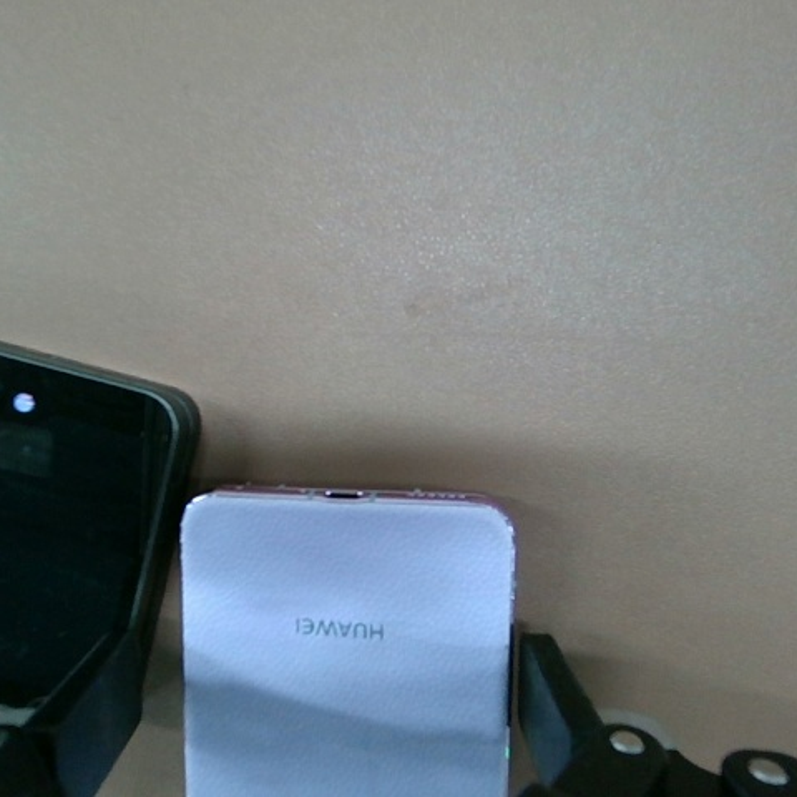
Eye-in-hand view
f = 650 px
Would 'it's to the right of the lavender phone at (349, 640)' be a correct hint for locating the small black phone at (2, 515) in this photo?
Answer:
no
If someone meant to list the small black phone at (2, 515) and the lavender phone at (349, 640) from right to left but mistakenly went left to right, which would they name first, the small black phone at (2, 515) or the lavender phone at (349, 640)?
Answer:
the small black phone
